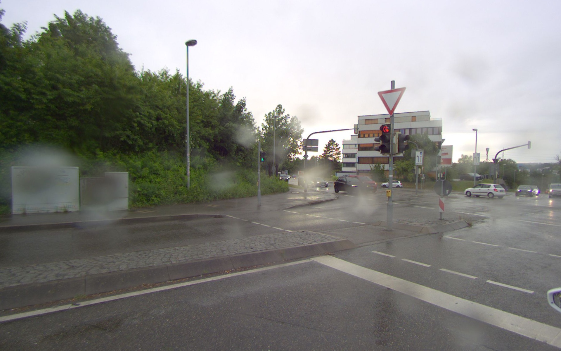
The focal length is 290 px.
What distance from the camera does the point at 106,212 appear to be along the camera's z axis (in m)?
11.2

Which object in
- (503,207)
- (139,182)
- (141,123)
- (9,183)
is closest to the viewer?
(9,183)

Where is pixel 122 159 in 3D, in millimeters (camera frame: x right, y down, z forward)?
(-8016, -860, 14415)

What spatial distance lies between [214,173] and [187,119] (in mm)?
3745

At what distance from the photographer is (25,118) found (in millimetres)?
12120

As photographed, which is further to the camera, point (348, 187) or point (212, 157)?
point (348, 187)

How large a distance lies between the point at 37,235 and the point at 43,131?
5.13 m

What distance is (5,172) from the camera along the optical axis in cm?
1033

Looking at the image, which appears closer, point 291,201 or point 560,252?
point 560,252

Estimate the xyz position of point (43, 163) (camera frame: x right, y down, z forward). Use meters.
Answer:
(-9.89, -0.57, 11.89)

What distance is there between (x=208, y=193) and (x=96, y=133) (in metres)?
6.26

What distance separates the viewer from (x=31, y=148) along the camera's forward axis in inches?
477

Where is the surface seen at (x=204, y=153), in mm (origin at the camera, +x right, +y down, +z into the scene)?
(-5793, -1711, 21372)

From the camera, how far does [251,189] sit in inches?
805

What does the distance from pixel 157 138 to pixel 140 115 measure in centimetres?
310

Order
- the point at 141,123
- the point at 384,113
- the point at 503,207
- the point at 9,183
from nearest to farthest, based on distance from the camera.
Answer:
the point at 384,113, the point at 9,183, the point at 141,123, the point at 503,207

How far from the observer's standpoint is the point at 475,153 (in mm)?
36828

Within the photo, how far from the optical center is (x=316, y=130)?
2961 cm

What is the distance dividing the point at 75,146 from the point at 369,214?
13486 millimetres

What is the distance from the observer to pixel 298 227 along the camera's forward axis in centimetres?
865

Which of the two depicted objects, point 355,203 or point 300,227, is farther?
point 355,203

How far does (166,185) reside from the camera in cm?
1392

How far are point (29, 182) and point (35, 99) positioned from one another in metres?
4.28
